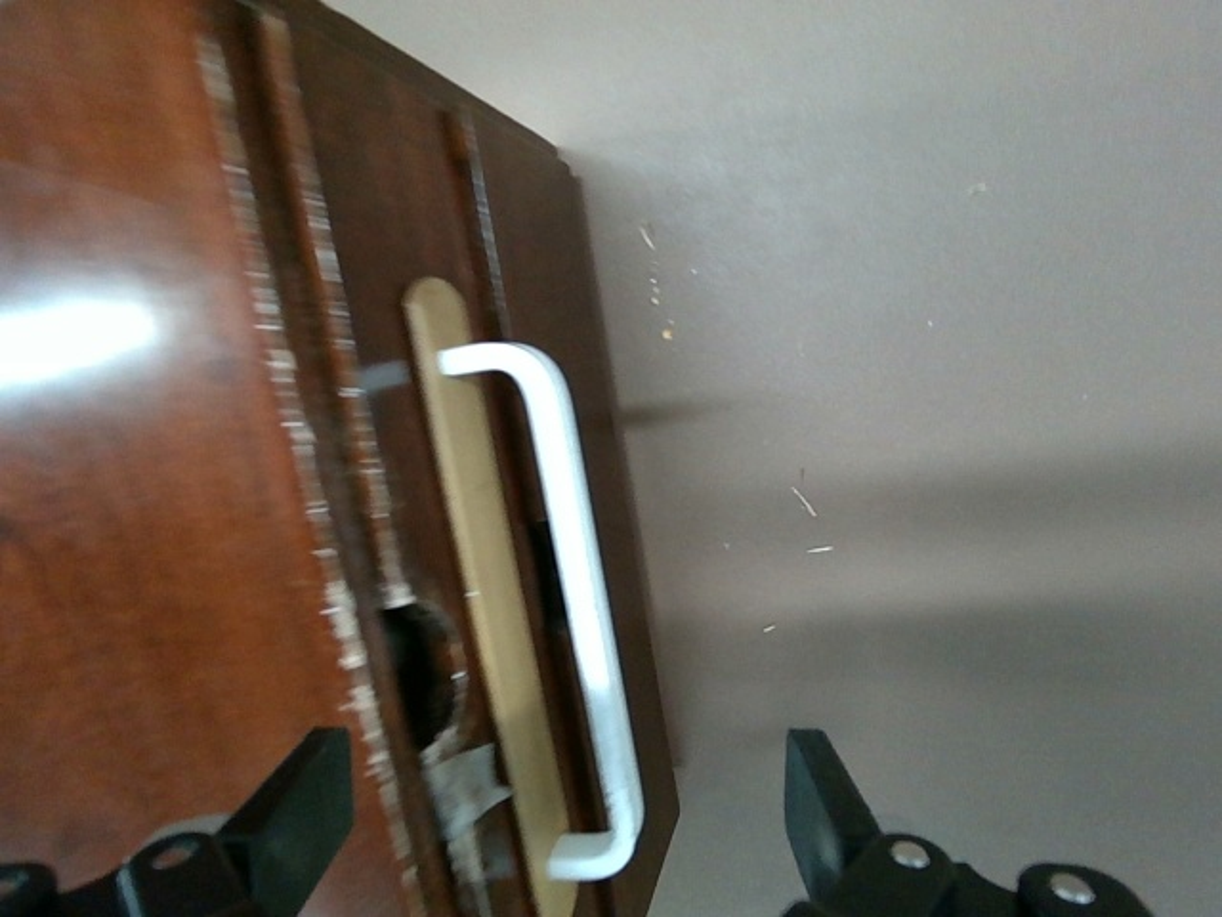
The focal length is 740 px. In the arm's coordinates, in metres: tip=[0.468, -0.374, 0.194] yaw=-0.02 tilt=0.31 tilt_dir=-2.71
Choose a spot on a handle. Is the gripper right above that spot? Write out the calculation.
Handle: at (583, 858)
Where the gripper would land: (714, 504)
Gap right in the image ≈ -0.013 m
Gap up in the image ≈ -0.066 m
Image right, in the arm's axes = (cos(yaw), sin(yaw)) = (cos(-0.02), sin(-0.02)) = (1.000, -0.020)
Image up, in the arm's axes = (-sin(yaw), cos(yaw)) = (0.020, 1.000)
Move = gap right * image right + gap up * image up = -0.013 * (1.000, -0.020) + (-0.066) * (0.020, 1.000) = (-0.014, -0.066) m
Goal = tip + move = (0.468, -0.374) + (-0.014, -0.066) = (0.454, -0.440) m
Distance to move = sqrt((-0.014)^2 + (-0.066)^2) = 0.067 m
Lined up (within 0.02 m)? 0.067 >= 0.02, so no
